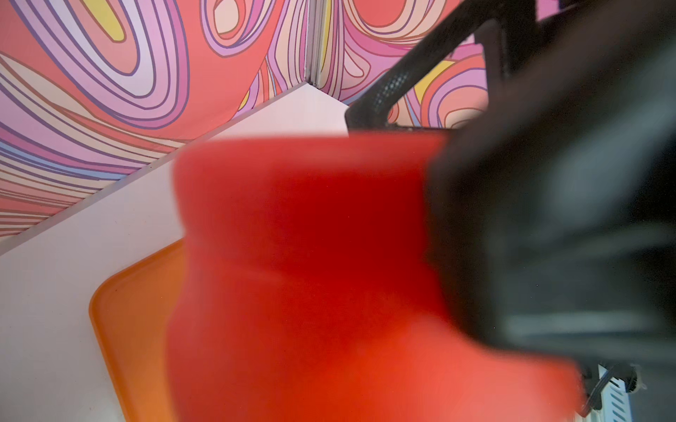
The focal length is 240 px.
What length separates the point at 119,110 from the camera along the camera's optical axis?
39.2 cm

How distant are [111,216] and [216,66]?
0.331m

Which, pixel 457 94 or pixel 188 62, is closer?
pixel 188 62

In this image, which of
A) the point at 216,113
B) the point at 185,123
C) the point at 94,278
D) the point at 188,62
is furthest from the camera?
the point at 216,113

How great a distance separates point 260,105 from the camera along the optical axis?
64.0 cm

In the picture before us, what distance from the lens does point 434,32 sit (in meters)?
0.087

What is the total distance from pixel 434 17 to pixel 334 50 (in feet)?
0.934

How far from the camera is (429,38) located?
87 mm

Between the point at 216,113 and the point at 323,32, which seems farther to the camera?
the point at 323,32

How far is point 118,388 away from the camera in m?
0.265

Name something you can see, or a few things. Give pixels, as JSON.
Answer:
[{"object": "blurred lid", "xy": [310, 273]}]

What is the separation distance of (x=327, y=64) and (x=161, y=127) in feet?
1.593

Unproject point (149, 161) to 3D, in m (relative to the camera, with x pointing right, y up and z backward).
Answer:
(-0.377, 0.085, -0.470)

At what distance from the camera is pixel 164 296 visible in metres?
0.324

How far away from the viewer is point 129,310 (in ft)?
1.010

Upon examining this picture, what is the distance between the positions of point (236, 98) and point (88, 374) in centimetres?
52.8

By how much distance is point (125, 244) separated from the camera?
0.357 m

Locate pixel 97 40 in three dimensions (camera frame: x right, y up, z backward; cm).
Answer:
(-34.1, 22.0, -33.3)
